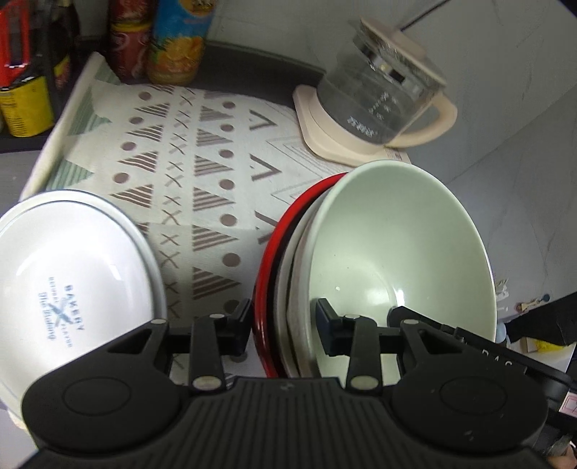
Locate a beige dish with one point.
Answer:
(294, 289)

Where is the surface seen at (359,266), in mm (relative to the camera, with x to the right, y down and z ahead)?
(52, 18, 185)

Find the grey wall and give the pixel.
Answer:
(523, 144)

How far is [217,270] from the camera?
0.250 metres

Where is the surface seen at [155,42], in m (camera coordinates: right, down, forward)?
(-0.170, -0.259, 0.248)

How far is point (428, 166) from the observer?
0.804 metres

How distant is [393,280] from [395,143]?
1.018 ft

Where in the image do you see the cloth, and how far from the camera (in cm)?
(202, 173), 28.6 cm

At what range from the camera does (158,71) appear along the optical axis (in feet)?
0.944

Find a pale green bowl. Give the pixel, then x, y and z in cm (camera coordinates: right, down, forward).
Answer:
(392,252), at (7.8, 0.9, 18.5)

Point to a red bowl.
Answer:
(266,274)

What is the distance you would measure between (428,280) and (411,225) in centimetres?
4.6

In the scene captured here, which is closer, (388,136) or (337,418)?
(337,418)

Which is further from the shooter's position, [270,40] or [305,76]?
[305,76]

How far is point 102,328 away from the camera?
176mm

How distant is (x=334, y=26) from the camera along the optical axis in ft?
1.113

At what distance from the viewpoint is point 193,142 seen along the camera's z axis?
0.297 m

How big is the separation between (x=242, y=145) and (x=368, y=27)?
0.226 m

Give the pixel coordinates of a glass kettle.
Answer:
(379, 87)

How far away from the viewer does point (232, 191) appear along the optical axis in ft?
0.962

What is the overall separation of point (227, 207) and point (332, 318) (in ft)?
0.665

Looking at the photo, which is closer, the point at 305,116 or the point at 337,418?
the point at 337,418

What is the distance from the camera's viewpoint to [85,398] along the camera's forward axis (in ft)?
0.142
